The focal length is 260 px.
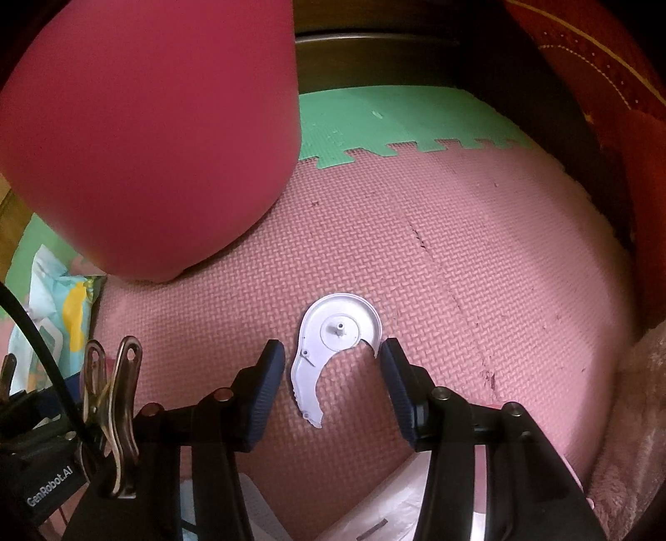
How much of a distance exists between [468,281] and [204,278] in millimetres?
171

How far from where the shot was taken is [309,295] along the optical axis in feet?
0.482

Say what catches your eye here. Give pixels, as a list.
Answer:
- pink plastic bag (416, 500)

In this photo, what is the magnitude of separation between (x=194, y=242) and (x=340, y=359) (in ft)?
0.333

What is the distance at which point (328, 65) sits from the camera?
273 millimetres

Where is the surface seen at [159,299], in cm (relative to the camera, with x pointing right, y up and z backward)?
(-12.2, -1.4, -15.0)

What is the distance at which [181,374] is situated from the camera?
0.125 metres

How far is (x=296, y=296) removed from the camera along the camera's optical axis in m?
0.147

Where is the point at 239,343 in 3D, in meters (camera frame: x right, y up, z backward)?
(-0.052, -0.036, -0.134)

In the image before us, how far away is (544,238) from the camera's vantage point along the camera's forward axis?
16.1 centimetres

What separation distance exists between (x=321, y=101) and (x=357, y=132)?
0.111 m

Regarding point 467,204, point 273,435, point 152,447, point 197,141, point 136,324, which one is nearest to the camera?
point 152,447

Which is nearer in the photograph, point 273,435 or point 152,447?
point 152,447

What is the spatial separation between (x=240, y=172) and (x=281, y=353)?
9.3 cm

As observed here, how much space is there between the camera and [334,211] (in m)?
0.178

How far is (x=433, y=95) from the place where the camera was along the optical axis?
30.5 cm

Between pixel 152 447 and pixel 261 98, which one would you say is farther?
pixel 261 98

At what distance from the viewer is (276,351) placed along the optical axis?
112mm
